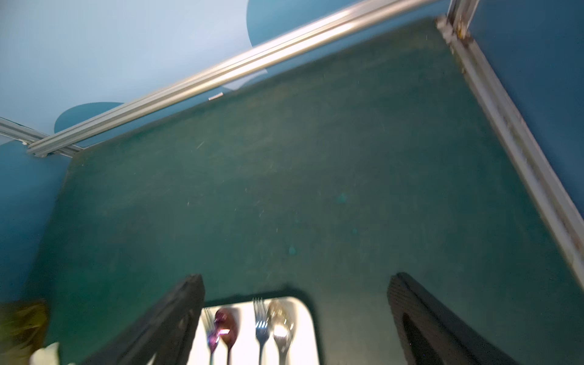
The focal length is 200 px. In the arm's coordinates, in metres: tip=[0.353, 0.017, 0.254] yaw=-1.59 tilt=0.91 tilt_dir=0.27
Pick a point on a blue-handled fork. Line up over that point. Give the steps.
Blue-handled fork: pixel (260, 326)
Where the gripper would land: (351, 275)
Gap right in the picture ≈ -0.147 m
Gap up in the picture ≈ -0.071 m
Picture right, in the arm's axes = (cos(yaw), sin(yaw)) = (cos(-1.59), sin(-1.59)) = (-0.019, -1.000)
Picture up, in the arm's axes = (-sin(yaw), cos(yaw)) = (1.000, -0.019)
Move = gap right × picture right + gap up × picture up = -0.147 × (-0.019, -1.000) + (-0.071) × (1.000, -0.019) = (-0.068, 0.148) m
Target = tip + move = (0.353, 0.017) + (-0.068, 0.148) = (0.285, 0.165) m
Distance to move = √((-0.068)² + 0.148²) = 0.163 m
Lined up to begin with (within 0.02 m)? 0.163 ≥ 0.02, so no
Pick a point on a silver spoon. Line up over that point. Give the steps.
Silver spoon: pixel (280, 318)
Where the gripper would land: (351, 275)
Gap right in the picture ≈ -0.113 m
Gap up in the picture ≈ -0.059 m
Picture right, in the arm's axes = (cos(yaw), sin(yaw)) = (cos(-1.59), sin(-1.59)) = (-0.019, -1.000)
Picture up, in the arm's axes = (-sin(yaw), cos(yaw)) = (1.000, -0.019)
Move = gap right × picture right + gap up × picture up = -0.113 × (-0.019, -1.000) + (-0.059) × (1.000, -0.019) = (-0.057, 0.114) m
Target = tip + move = (0.353, 0.017) + (-0.057, 0.114) = (0.296, 0.131) m
Distance to move = √((-0.057)² + 0.114²) = 0.127 m
Lined up to begin with (within 0.02 m)? 0.127 ≥ 0.02, so no
